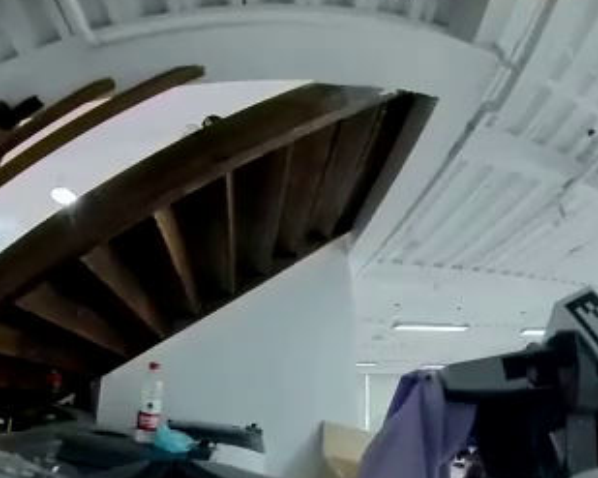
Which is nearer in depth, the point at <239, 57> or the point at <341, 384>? The point at <239, 57>.
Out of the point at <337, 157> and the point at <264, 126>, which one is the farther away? The point at <337, 157>.
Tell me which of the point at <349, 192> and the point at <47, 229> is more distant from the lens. The point at <349, 192>.
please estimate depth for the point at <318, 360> 2.0 m.
